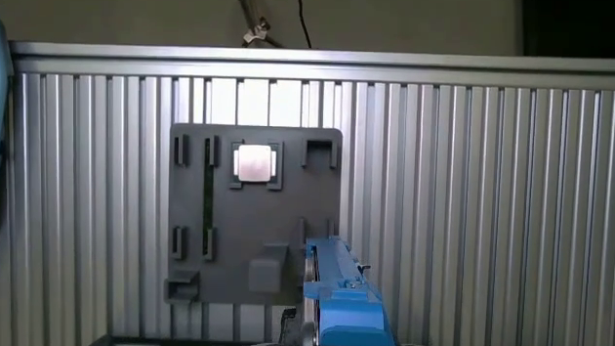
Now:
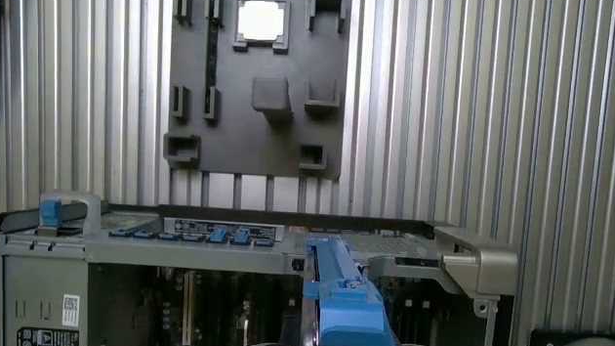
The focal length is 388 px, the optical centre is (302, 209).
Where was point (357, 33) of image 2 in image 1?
[349, 166]
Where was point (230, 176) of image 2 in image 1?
[229, 306]
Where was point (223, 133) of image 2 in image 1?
[221, 268]
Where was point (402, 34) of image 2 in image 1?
[392, 166]
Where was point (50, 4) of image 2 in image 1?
[52, 147]
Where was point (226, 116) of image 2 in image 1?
[224, 253]
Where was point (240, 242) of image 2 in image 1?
out of view
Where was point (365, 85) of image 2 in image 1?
[358, 216]
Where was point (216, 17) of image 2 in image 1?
[211, 163]
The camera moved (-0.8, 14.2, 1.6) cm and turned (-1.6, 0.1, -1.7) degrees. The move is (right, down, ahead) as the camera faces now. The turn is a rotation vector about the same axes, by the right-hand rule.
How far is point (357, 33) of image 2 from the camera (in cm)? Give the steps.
Same point in image 1: (349, 166)
Lens distortion: small
With the camera's turn undone = (349, 166) rotated by (1.6, -0.1, 1.7) degrees = (350, 156)
Parallax in y = 156 − 33 = 123 px
Pixels from centre = 156 − 209 = -53 px
Depth = (focal length × move down − pixels from centre × move ahead) / parallax = (388 × 14.2 − (-53) × 1.6) / 123 = (5509.6 − (-84.8)) / 123 = 5594.4 / 123 = 45.5 cm
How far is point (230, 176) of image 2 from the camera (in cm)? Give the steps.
Same point in image 1: (229, 306)
Lens distortion: small
With the camera's turn undone = (229, 306) rotated by (1.6, -0.1, 1.7) degrees = (226, 292)
Parallax in y = 292 − 176 = 116 px
Pixels from centre = 292 − 209 = 83 px
Depth = (focal length × move down − pixels from centre × move ahead) / parallax = (388 × 14.2 − 83 × 1.6) / 116 = (5509.6 − 132.8) / 116 = 5376.8 / 116 = 46.4 cm
